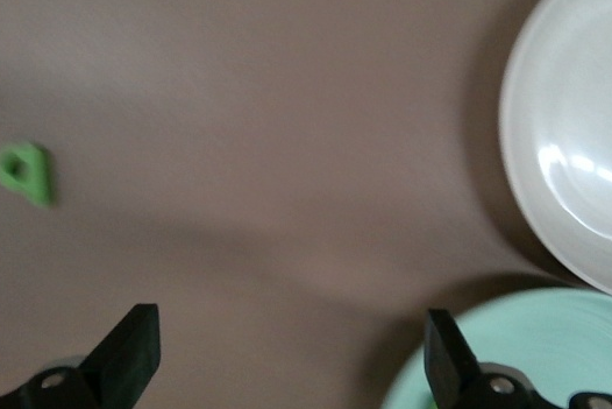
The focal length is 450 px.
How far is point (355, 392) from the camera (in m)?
0.258
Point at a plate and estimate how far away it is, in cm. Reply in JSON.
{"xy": [595, 113], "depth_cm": 25.7}
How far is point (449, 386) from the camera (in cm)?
12.0
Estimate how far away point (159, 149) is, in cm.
25.0
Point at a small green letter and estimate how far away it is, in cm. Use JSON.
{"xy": [21, 168], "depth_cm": 24.5}
